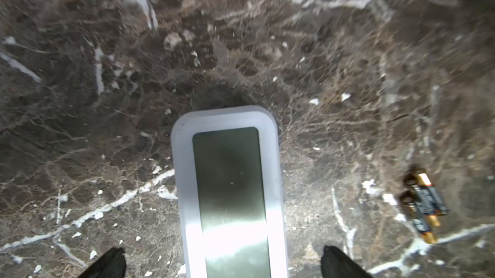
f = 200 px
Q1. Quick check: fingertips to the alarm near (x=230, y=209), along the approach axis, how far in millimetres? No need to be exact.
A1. That'd be 44mm.

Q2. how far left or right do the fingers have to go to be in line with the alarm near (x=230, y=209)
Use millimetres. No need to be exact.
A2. It comes to 7mm to the right.

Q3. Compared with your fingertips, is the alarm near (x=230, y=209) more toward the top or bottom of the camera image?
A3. The alarm near (x=230, y=209) is closer to the top edge than the fingertips.

